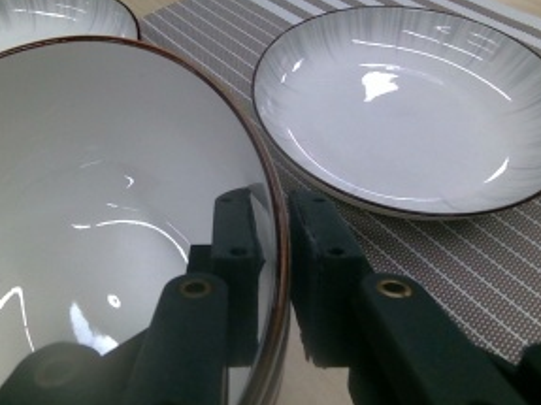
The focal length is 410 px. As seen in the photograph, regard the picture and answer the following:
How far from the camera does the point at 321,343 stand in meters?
0.079

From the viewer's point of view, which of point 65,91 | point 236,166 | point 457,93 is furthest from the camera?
point 457,93

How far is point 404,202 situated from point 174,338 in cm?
19.2

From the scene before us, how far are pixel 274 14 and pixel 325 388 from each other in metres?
0.299

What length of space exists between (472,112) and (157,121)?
0.212 metres

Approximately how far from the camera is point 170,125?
0.515ft

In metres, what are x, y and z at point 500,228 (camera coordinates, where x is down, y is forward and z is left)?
(0.014, 0.230, -0.122)

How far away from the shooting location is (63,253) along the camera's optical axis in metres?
0.174

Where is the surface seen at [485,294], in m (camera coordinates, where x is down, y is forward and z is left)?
(0.045, 0.208, -0.103)

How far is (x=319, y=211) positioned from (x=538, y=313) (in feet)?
0.545

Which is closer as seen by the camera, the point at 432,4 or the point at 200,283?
the point at 200,283

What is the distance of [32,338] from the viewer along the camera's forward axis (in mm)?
162

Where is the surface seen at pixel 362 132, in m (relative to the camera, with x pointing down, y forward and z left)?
(-0.044, 0.261, -0.057)

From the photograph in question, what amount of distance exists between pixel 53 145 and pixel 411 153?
19.6 centimetres

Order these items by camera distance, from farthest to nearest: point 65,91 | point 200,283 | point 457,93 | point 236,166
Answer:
point 457,93 → point 65,91 → point 236,166 → point 200,283

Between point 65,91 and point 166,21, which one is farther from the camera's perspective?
point 166,21

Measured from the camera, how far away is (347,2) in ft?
1.191

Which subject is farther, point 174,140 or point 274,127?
point 274,127

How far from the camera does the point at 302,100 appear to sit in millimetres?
273

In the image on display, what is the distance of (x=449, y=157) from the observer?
25.2cm

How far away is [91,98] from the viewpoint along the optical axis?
0.158 metres

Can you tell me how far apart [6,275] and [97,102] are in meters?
0.085

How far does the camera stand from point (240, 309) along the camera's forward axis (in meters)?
0.075
